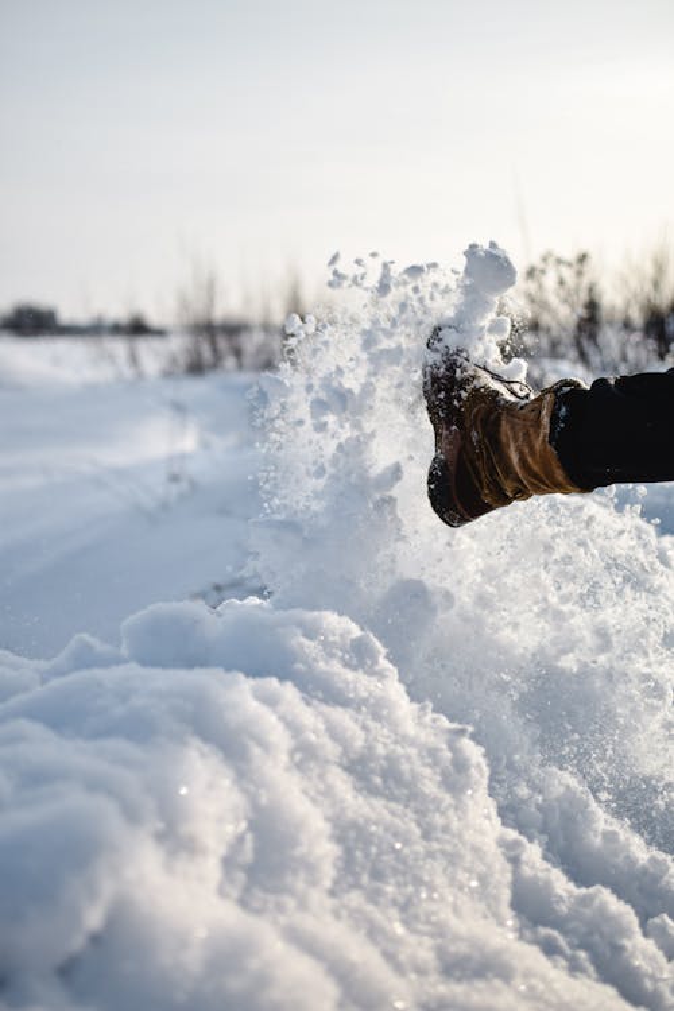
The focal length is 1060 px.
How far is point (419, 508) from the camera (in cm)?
149.7
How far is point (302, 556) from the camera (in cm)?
141.8
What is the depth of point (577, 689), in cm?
137.6
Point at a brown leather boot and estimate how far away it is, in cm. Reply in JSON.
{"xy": [487, 438], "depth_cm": 144.0}
